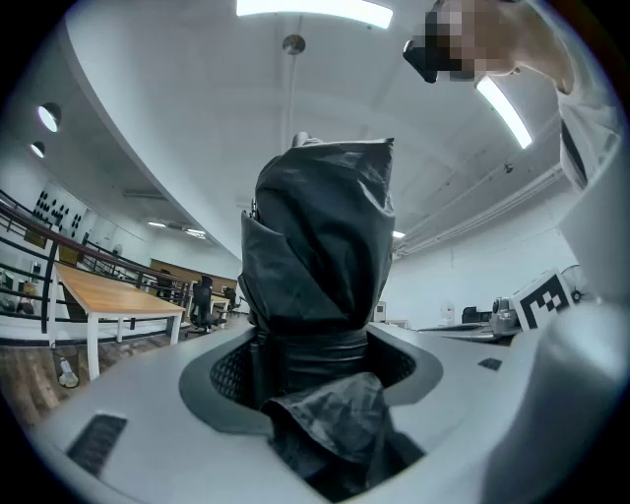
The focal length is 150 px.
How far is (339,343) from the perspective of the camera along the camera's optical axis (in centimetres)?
8.2

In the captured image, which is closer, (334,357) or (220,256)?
(334,357)

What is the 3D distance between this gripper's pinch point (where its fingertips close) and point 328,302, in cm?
3.6

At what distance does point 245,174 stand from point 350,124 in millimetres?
2542

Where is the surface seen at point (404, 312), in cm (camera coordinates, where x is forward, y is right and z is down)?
(425.1, 294.9, 200.9)

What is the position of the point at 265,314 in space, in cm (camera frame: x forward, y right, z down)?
(8.4, -3.0, 3.8)

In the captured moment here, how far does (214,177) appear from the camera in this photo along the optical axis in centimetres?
273.5

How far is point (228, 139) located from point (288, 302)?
11.637 ft

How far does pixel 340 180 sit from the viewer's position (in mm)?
78

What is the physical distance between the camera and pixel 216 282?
5.041 metres

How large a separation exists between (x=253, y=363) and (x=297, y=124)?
10.236 ft

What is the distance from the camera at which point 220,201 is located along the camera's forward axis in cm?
329.5

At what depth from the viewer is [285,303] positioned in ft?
0.271

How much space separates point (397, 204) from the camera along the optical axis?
360.7 cm

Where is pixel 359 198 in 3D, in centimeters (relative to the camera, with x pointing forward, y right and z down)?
(7.8, 2.5, -3.0)

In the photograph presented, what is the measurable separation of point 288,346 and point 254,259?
5.6 centimetres

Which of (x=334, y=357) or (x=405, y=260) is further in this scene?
(x=405, y=260)

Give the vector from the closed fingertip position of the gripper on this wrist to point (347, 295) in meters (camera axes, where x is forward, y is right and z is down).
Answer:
(-0.028, 0.011, -0.028)

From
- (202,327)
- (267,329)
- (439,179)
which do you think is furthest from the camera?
(439,179)

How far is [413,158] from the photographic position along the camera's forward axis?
2378 millimetres

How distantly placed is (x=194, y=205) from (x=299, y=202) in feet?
10.913

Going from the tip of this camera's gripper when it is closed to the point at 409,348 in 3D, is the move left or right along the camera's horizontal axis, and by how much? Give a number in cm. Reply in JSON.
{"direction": "right", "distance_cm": 4.1}

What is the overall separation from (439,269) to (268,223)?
486.0cm

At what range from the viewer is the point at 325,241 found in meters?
0.080

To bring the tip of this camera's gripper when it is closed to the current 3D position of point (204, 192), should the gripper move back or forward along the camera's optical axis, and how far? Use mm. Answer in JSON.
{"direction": "forward", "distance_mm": 2455}

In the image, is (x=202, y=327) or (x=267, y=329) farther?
(x=202, y=327)

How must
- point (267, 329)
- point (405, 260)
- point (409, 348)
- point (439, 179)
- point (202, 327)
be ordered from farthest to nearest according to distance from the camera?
point (405, 260), point (439, 179), point (202, 327), point (267, 329), point (409, 348)
